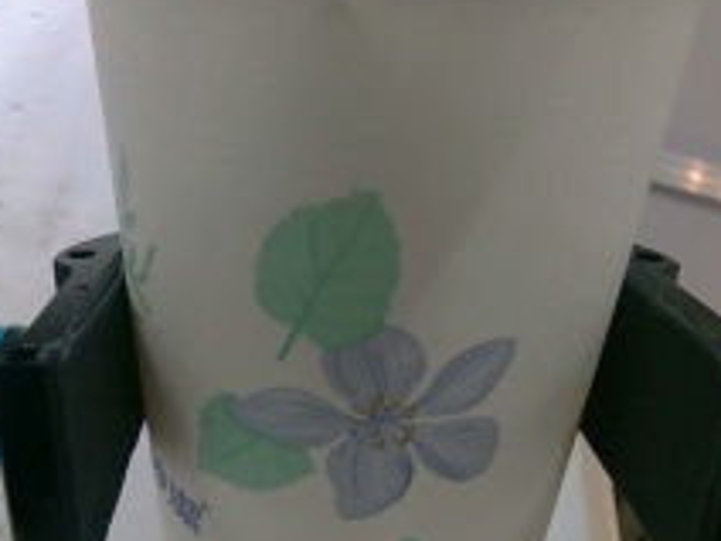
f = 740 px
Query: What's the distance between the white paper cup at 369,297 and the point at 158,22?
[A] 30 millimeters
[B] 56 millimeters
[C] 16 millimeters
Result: [A] 30 millimeters
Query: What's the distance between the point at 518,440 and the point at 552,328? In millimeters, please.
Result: 14 millimeters
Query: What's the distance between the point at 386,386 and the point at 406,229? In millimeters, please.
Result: 17 millimeters
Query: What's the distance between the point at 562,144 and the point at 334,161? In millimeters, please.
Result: 20 millimeters
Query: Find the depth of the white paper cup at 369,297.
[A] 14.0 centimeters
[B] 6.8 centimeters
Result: [B] 6.8 centimeters
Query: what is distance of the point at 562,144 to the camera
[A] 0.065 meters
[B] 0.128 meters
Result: [A] 0.065 meters
